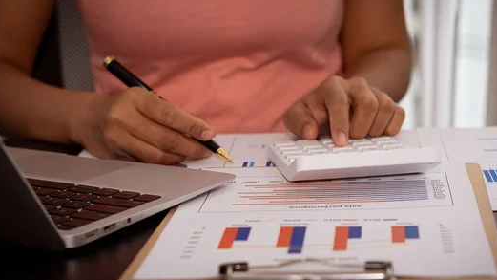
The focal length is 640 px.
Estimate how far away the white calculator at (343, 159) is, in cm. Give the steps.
Edge pixels: (271, 161), (438, 152)
Real span: about 16.6 cm
Apparent span = sqrt((438 - 271)^2 + (161 - 152)^2) = 167 px
Distance = focal length * real span / apparent span = 640 * 16.6 / 167 = 63.6 cm
